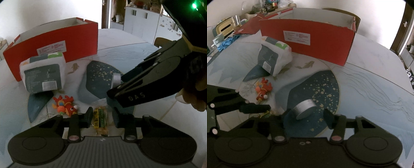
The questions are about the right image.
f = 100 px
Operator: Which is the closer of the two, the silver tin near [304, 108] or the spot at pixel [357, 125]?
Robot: the spot at pixel [357, 125]
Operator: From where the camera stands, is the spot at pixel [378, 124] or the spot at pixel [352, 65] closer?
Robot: the spot at pixel [378, 124]
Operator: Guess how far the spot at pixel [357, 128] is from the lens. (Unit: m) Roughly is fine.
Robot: 0.07 m
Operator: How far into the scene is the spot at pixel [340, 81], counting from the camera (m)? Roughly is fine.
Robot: 0.22 m
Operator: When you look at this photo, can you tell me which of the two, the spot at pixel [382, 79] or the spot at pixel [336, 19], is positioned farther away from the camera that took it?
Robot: the spot at pixel [336, 19]
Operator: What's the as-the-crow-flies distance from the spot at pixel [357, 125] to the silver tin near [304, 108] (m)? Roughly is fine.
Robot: 0.08 m
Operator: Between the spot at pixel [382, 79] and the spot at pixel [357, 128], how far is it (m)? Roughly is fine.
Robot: 0.24 m
